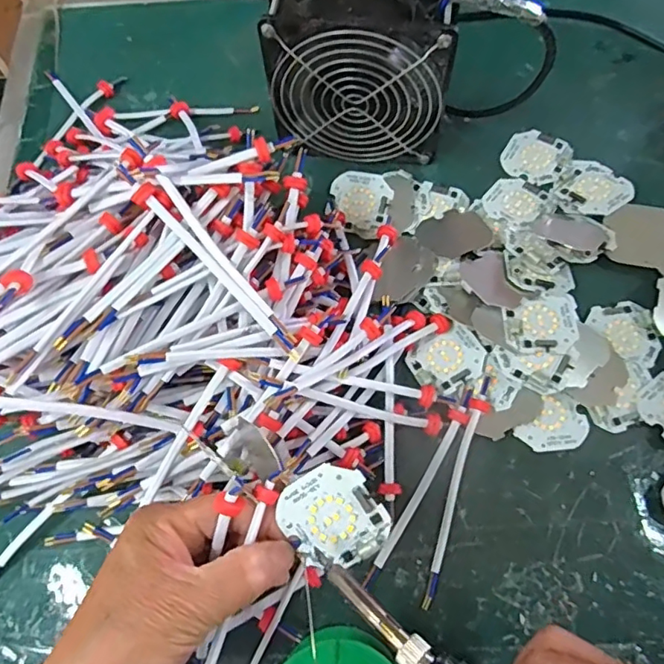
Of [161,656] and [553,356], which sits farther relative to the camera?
[553,356]

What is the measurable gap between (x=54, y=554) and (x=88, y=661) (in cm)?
13.8

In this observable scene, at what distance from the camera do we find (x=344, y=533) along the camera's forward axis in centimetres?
25.7

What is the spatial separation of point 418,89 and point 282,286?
0.161 metres

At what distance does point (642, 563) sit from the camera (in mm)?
311

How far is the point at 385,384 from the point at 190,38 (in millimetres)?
365

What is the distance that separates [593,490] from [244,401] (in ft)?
0.713

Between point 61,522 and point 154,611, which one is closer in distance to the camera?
point 154,611

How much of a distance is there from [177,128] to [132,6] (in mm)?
161

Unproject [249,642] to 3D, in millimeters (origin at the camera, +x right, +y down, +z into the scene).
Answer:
(-46, 172, 300)

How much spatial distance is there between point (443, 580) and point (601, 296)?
0.213m

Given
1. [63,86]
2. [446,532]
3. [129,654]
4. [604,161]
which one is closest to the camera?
[129,654]

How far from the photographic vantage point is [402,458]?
0.338 m

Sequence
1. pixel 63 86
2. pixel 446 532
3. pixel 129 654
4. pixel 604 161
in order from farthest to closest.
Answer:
1. pixel 63 86
2. pixel 604 161
3. pixel 446 532
4. pixel 129 654

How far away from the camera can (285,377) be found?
1.000ft

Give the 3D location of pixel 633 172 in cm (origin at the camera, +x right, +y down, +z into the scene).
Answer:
(22.4, -11.9, 40.1)

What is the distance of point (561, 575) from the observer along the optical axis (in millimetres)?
312

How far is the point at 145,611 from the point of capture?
0.221 m

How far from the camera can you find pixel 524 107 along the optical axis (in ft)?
1.406

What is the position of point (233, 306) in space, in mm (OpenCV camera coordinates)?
(-55, -14, 301)

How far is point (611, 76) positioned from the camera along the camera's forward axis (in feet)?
1.458

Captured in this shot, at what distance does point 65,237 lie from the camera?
292 millimetres
